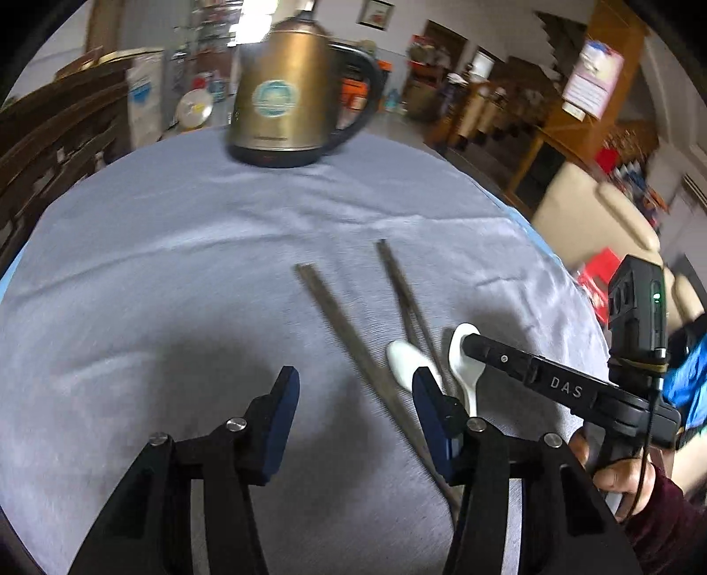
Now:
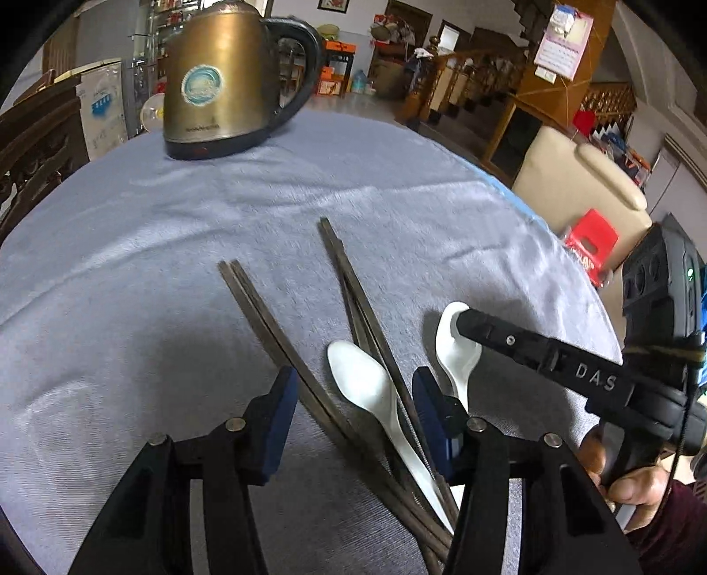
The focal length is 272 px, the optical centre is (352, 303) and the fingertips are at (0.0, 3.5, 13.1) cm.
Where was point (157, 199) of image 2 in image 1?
[227, 197]
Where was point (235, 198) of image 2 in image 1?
[303, 209]
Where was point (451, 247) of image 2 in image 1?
[481, 276]
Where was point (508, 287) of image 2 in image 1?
[525, 314]
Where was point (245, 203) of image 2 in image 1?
[312, 215]
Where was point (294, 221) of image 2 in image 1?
[355, 238]
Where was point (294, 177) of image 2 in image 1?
[354, 198]
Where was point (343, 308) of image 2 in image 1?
[398, 315]
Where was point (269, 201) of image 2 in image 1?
[333, 217]
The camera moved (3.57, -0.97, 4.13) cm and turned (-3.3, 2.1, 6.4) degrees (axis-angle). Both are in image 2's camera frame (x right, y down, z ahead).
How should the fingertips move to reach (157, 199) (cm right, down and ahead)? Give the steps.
Match in image 1: (227, 197)
Lens distortion: too large to triangulate
Estimated depth ≈ 20.8 cm
Right of the camera ≈ -19.8 cm
Down from the camera ≈ -10.6 cm
Offset = (right, down, depth) - fingertips = (-19.8, -10.6, 20.8) - (0.0, 3.5, 13.1) = (-19.8, -14.1, 7.7) cm
Would closing now pinch that exact spot? no
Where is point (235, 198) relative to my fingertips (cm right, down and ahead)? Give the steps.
Match in image 1: (303, 209)
Lens distortion: too large to triangulate
Estimated depth ≈ 22.5 cm
Right of the camera ≈ -11.0 cm
Down from the camera ≈ -9.9 cm
Offset = (right, down, depth) - fingertips = (-11.0, -9.9, 22.5) - (0.0, 3.5, 13.1) = (-11.0, -13.4, 9.4) cm
Would closing now pinch that exact spot? no
